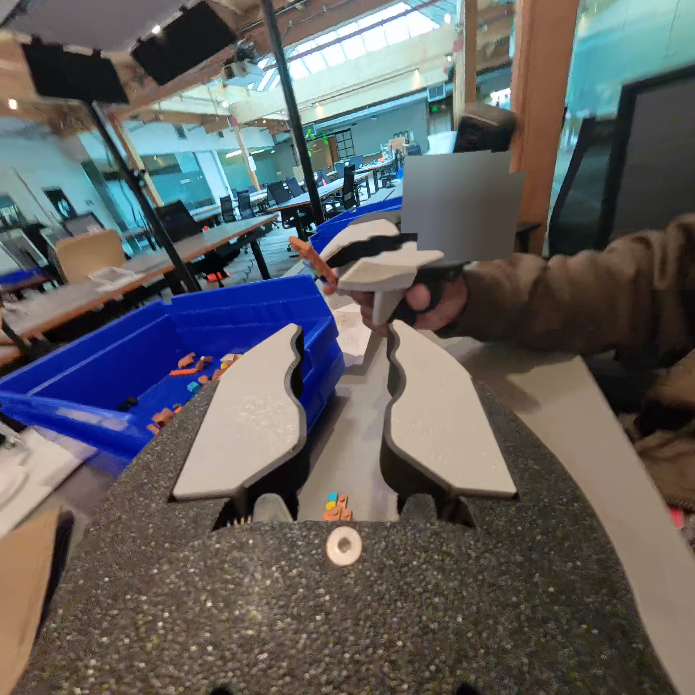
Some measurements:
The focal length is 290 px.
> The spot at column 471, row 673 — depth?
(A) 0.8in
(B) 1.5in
B
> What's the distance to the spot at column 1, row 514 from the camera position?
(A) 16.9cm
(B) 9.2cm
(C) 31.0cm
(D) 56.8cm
C
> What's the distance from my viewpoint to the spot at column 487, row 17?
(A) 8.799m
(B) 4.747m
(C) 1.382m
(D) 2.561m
B
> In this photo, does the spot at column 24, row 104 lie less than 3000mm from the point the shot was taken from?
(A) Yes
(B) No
B
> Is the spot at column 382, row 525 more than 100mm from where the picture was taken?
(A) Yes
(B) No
B
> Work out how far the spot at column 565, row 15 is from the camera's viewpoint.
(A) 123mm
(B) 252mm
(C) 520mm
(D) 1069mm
D
